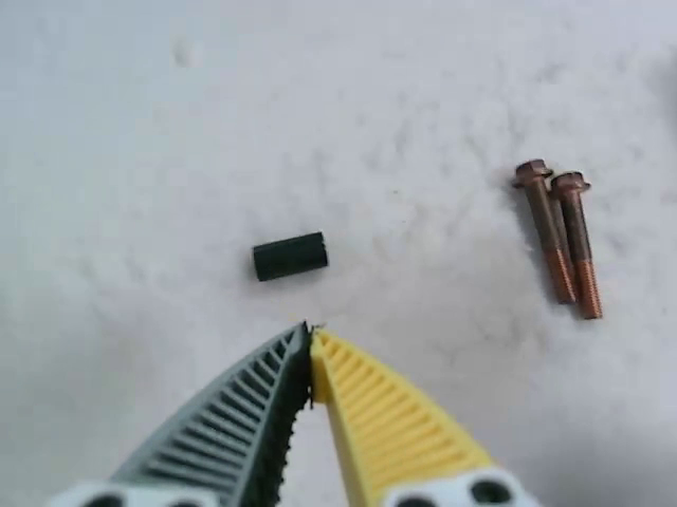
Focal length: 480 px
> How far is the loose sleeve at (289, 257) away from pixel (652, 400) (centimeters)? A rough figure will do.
20
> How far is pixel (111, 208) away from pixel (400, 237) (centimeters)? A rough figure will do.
17
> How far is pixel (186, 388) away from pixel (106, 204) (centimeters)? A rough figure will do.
12
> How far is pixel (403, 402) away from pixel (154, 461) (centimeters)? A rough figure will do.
5
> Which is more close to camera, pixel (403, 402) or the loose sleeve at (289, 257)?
pixel (403, 402)
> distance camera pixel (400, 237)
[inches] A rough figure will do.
10
